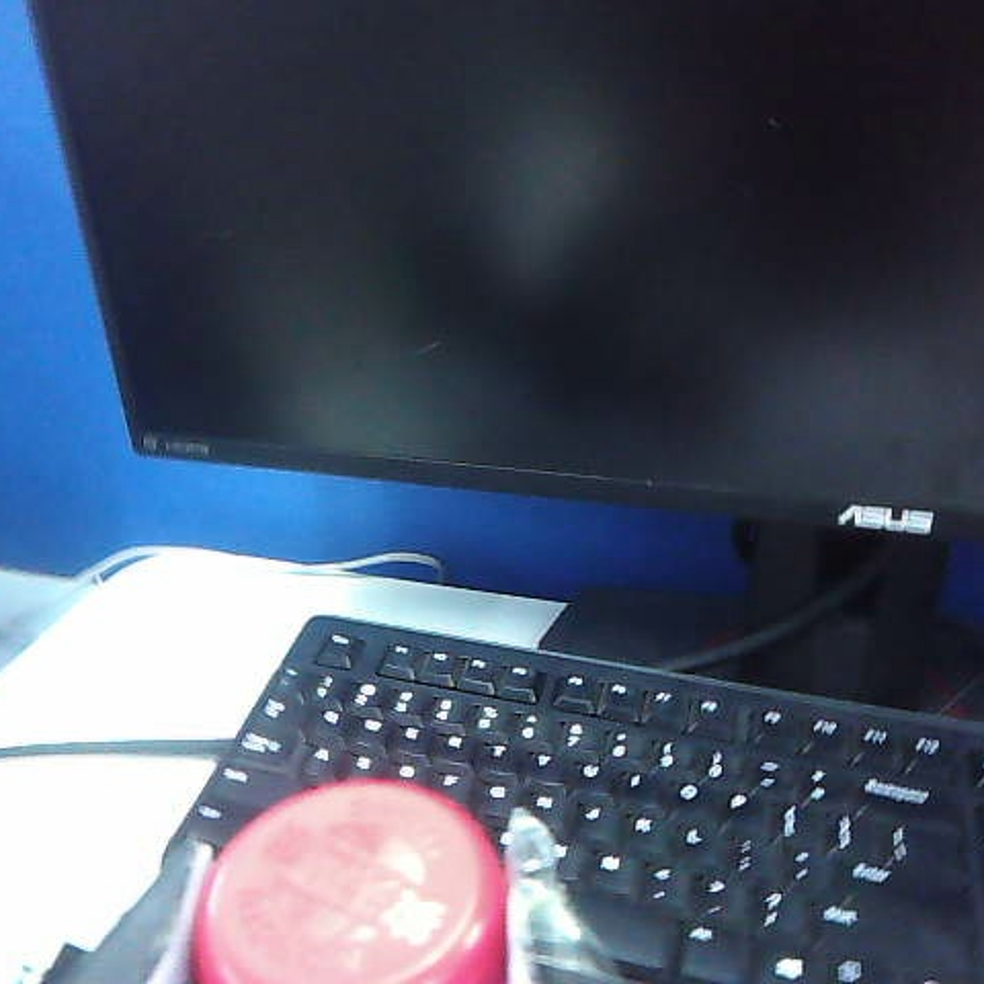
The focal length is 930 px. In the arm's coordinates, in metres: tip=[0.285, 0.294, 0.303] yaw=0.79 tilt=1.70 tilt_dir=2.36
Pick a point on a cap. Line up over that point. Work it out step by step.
Cap: at (353, 888)
Going straight down, the gripper lands at: (357, 851)
Error right in the image: about 0.000 m
Error up in the image: about -0.006 m
Image right, in the arm's axes = (cos(yaw), sin(yaw)) = (cos(0.79), sin(0.79)) = (0.704, 0.710)
Image up, in the arm's axes = (-sin(yaw), cos(yaw)) = (-0.710, 0.704)
Move = error right * image right + error up * image up = 0.000 * (0.704, 0.710) + (-0.006) * (-0.710, 0.704) = (0.004, -0.004) m
New position = tip + move = (0.285, 0.294) + (0.004, -0.004) = (0.289, 0.290) m
Length of the move = sqrt(0.004^2 + (-0.004)^2) = 0.006 m
Lined up before the move (within 0.02 m)? 0.006 < 0.02, so yes
